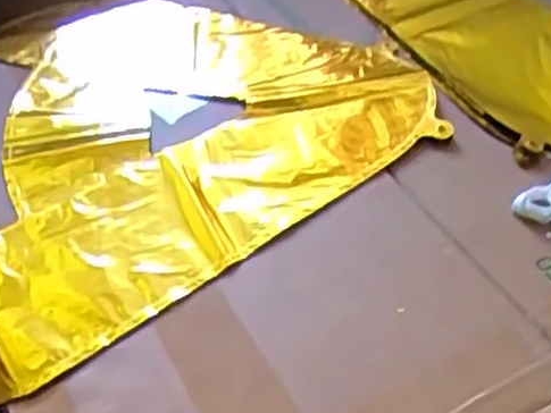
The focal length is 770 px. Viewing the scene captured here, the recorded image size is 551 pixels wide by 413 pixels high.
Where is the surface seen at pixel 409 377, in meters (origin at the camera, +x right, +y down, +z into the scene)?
(0.066, 0.084, 0.380)

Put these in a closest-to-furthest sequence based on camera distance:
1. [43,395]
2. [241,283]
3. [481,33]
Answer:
[43,395] < [241,283] < [481,33]

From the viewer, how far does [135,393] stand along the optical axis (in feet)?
1.256

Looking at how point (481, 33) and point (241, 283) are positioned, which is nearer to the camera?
point (241, 283)

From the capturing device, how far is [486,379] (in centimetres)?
37.9

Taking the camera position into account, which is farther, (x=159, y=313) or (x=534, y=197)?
(x=534, y=197)

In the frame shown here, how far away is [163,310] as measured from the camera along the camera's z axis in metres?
0.414

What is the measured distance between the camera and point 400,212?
0.464m

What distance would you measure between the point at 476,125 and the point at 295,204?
0.483 ft

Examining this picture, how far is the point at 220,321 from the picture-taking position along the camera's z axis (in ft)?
1.350

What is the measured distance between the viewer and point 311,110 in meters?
0.526

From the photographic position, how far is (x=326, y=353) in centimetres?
39.2

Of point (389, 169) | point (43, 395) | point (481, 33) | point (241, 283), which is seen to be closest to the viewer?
point (43, 395)

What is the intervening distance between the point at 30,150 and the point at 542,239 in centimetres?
33.8

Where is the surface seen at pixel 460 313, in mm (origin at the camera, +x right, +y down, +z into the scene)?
(98, 57, 409)

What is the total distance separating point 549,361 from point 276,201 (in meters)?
0.182

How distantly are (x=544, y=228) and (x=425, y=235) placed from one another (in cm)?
7.0

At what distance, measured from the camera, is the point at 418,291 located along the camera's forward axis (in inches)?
16.60

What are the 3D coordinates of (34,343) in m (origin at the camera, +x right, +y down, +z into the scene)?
(-0.126, 0.072, 0.409)

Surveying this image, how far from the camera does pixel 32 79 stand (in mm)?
577

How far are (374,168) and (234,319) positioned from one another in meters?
0.149
